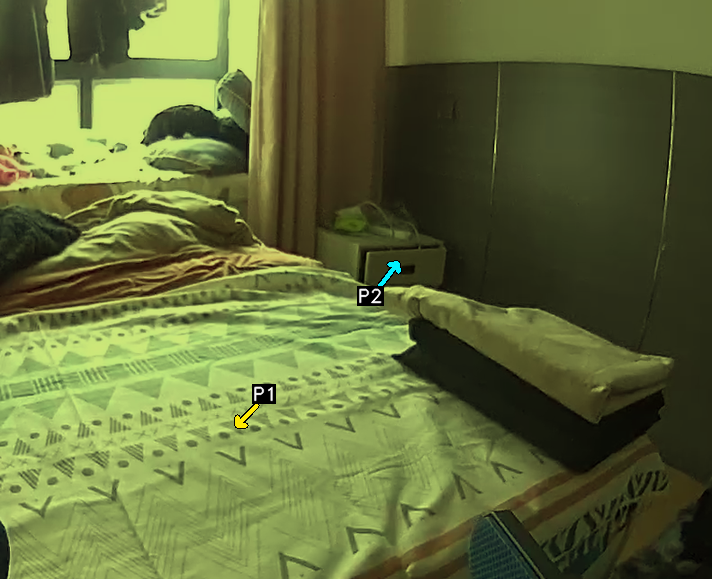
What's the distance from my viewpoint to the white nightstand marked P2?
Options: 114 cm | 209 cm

209 cm

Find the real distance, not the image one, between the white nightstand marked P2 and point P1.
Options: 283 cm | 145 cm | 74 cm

145 cm

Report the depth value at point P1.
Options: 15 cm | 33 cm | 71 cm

71 cm

